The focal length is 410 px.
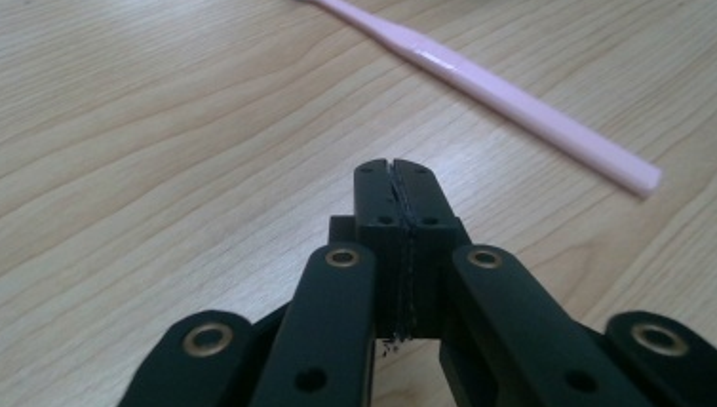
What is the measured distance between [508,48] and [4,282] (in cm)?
20.3

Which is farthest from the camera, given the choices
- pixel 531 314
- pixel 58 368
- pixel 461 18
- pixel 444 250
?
pixel 461 18

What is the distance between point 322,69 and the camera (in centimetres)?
16.8

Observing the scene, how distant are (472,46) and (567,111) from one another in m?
0.049

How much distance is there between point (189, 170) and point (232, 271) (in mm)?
41

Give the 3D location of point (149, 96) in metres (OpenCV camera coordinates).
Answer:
(-0.079, -0.041, 0.156)

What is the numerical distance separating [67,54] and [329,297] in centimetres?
16.3

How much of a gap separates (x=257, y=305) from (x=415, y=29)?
13.4cm

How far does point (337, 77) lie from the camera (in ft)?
0.546

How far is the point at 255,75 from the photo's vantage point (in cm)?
16.4

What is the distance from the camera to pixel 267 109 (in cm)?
15.7

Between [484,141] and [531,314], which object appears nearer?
[531,314]

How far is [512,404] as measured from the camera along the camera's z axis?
5.4cm

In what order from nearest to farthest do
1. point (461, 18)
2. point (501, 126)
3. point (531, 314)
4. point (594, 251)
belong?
point (531, 314) < point (594, 251) < point (501, 126) < point (461, 18)

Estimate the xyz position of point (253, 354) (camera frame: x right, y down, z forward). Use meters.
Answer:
(-0.016, 0.022, 0.062)

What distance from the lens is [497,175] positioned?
0.499 ft

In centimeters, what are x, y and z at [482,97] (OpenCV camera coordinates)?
(5.0, -4.2, 16.4)

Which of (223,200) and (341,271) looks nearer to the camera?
(341,271)

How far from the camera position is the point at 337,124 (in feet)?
0.513

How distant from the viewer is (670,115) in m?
0.172

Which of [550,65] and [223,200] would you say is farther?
[550,65]

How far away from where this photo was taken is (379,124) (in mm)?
158

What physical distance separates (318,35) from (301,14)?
15 millimetres
